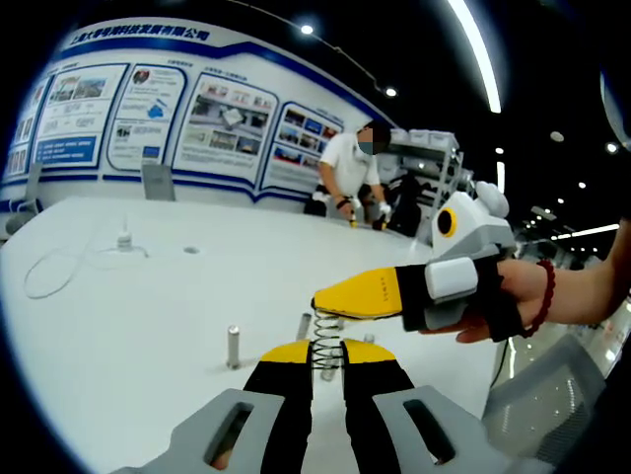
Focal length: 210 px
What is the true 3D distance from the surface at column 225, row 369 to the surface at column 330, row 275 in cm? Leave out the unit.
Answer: 37.0
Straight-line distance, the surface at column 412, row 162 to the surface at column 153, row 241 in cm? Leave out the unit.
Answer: 404.7
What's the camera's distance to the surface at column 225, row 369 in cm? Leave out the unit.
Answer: 18.2
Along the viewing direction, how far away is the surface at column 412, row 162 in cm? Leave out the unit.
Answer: 349.1
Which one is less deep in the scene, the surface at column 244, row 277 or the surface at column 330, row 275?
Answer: surface at column 244, row 277
